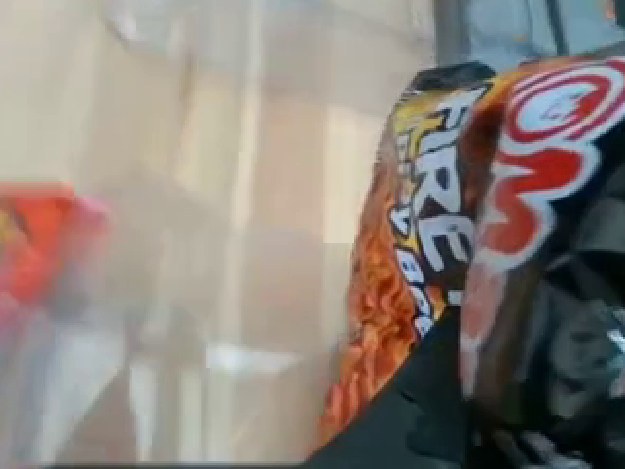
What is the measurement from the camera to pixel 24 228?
25.0cm

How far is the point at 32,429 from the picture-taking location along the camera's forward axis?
28.4 centimetres

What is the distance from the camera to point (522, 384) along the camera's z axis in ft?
0.218

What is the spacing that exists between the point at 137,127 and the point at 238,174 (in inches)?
2.32

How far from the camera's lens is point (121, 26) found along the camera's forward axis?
380 millimetres

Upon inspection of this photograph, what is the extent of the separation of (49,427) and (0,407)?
0.020m

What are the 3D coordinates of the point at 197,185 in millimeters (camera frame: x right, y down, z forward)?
(-61, -27, 362)

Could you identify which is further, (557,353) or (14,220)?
(14,220)

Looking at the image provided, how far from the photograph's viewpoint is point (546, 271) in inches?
2.68

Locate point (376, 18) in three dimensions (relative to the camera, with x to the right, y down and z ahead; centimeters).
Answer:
(5.1, -16.6, 48.1)

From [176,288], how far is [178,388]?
0.164 feet

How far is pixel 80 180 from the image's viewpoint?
33.6 centimetres

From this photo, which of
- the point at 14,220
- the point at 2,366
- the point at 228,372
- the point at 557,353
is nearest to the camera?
the point at 557,353

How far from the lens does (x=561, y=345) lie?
0.066 meters

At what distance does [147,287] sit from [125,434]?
0.071m

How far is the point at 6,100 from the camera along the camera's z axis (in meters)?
0.336

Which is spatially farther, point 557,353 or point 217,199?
point 217,199

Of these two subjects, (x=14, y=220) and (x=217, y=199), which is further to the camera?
(x=217, y=199)

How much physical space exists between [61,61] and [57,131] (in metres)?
0.043

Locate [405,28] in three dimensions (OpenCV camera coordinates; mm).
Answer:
(75, -163, 491)

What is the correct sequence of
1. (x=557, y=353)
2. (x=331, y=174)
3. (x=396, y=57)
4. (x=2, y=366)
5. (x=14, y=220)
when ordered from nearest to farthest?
(x=557, y=353)
(x=14, y=220)
(x=2, y=366)
(x=331, y=174)
(x=396, y=57)

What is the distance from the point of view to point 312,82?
1.401 feet
